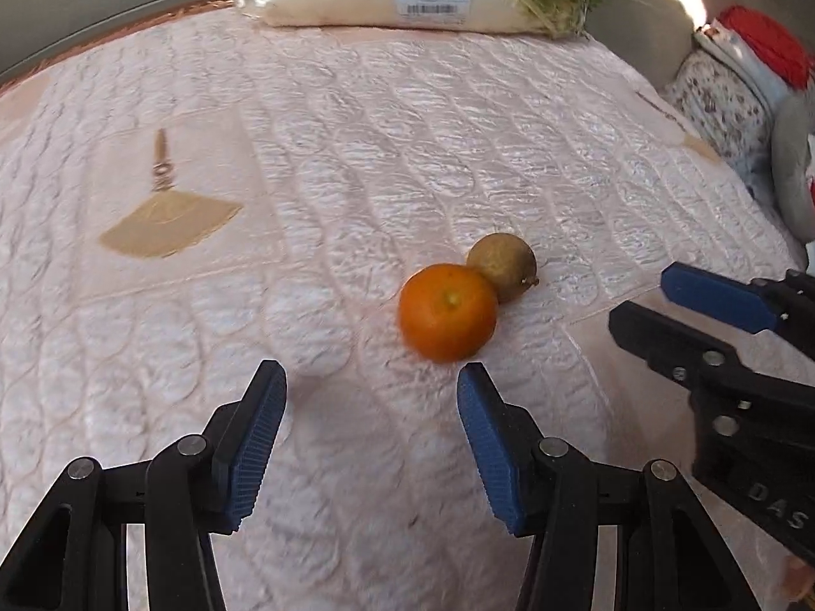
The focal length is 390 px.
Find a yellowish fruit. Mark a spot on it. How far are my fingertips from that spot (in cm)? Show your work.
Where the fingertips would meet: pixel (368, 380), depth ≈ 13.1 cm
Yellowish fruit: pixel (500, 257), depth ≈ 13.6 cm
Forward = object depth - fingertip depth = 13.6 - 13.1 = 0.5 cm
Right of the fingertips ≈ 4.8 cm
Down from the fingertips ≈ -4.2 cm
Straight-line distance = √(forward² + right² + down²) = √(0.5² + 4.8² + (-4.2)²) = 6.4 cm
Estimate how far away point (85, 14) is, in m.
0.37
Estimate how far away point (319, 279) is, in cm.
15.6
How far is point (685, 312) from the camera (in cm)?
14.8
